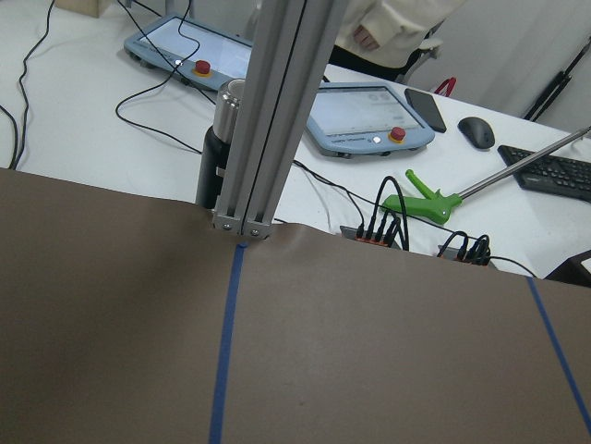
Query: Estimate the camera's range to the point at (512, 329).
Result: 514 millimetres
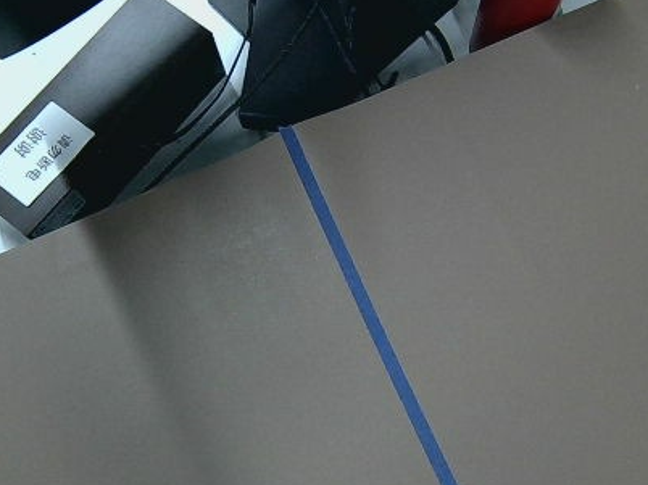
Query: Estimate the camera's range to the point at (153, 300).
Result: 530 millimetres
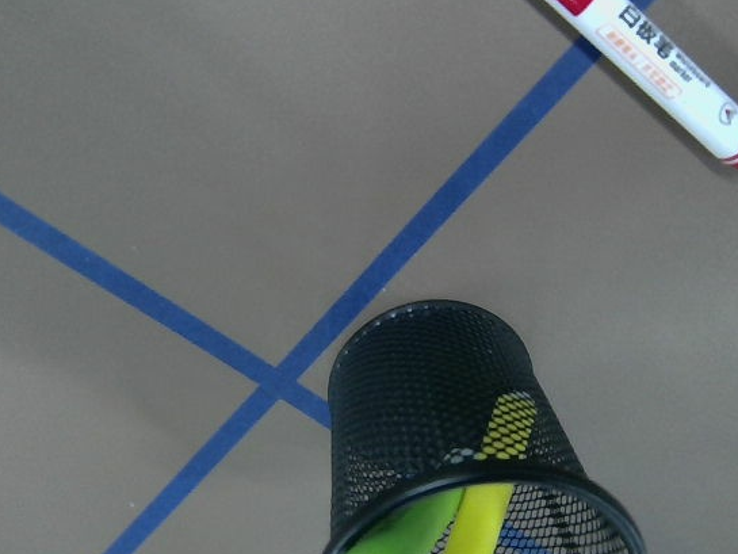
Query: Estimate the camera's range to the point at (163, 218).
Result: 214 millimetres
